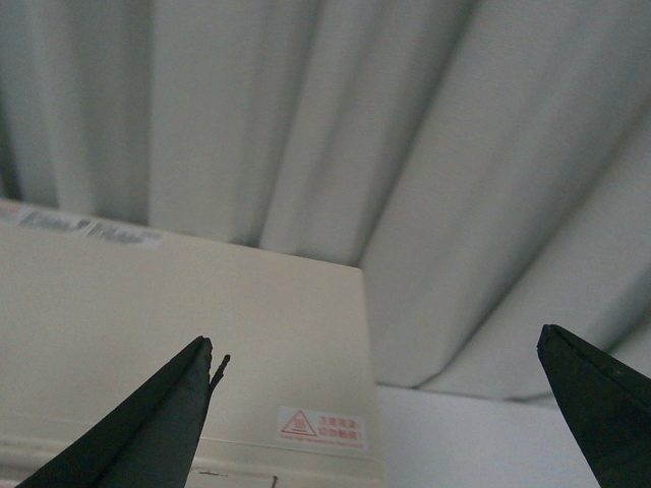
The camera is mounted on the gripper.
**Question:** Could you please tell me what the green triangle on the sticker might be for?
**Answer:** The triangle on the sticker is actually red, and it looks like a warning symbol.

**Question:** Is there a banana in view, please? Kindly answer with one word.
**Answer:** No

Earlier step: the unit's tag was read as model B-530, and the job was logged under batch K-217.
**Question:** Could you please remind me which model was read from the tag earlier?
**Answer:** Model B-530

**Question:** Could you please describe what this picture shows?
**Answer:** A cream-coloured, box-like object with a red-and-white warning label sits on a white surface in front of a pale grey curtain, with two dark gripper fingers at the lower edges.

**Question:** Is the point at (184, 305) out past 70 centimetres from the camera? Yes or no?
**Answer:** no

